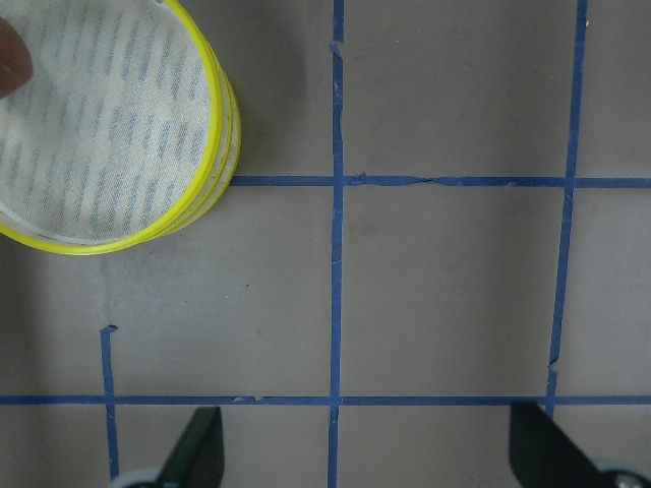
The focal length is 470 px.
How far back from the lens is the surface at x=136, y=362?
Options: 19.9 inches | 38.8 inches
19.9 inches

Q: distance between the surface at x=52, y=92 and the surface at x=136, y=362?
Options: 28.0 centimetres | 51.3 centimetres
28.0 centimetres

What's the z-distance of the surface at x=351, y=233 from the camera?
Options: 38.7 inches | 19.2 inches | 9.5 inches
19.2 inches

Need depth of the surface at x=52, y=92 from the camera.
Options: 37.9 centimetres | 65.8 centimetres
37.9 centimetres

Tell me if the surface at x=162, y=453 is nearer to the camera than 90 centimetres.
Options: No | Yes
Yes

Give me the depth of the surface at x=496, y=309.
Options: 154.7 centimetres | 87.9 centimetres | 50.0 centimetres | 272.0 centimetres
50.0 centimetres

